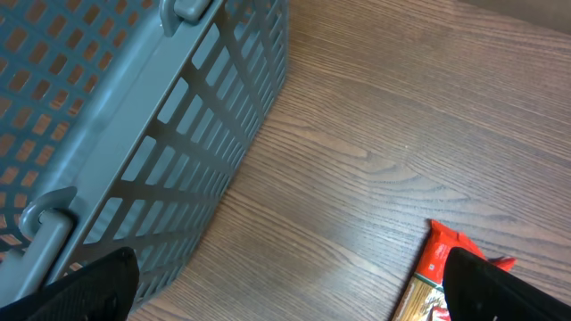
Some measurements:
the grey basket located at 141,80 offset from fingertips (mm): 59 to the left / 50 up / 50 forward
